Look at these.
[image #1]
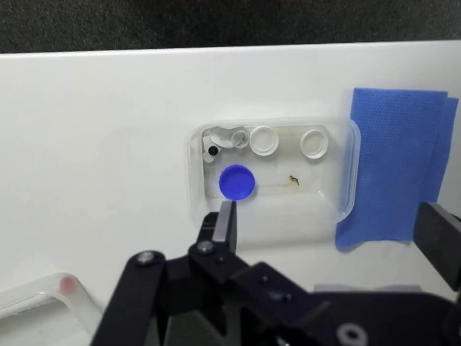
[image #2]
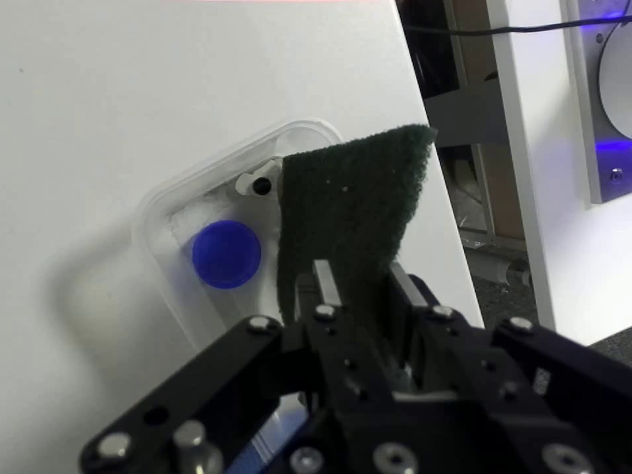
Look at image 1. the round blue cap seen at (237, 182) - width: 3.8 centimeters.
